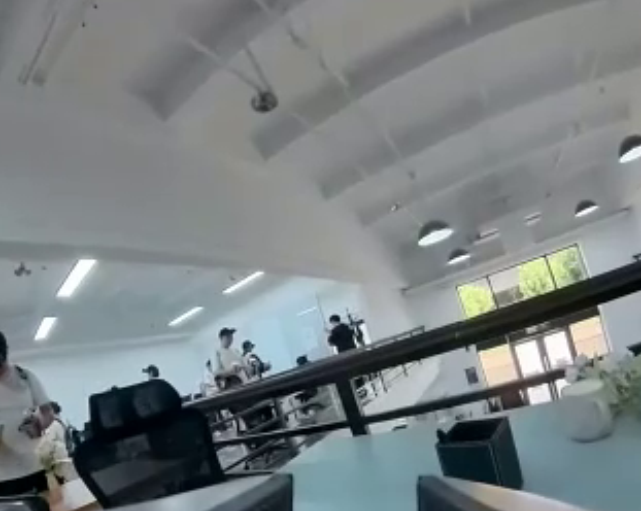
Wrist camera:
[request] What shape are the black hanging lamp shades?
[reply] Like domes
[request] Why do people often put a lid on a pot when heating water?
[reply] A lid keeps the heat in, so the water boils sooner.
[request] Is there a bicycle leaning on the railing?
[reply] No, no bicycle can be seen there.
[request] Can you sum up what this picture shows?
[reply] It is a tilted view of a bright, white indoor space with a desk and an office chair in front, a dark railing, and several people in the background.
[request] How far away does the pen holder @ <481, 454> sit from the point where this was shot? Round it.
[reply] 0.3 m
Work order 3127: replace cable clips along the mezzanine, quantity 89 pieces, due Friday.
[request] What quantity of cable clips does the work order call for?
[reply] The work order calls for 89 pieces.
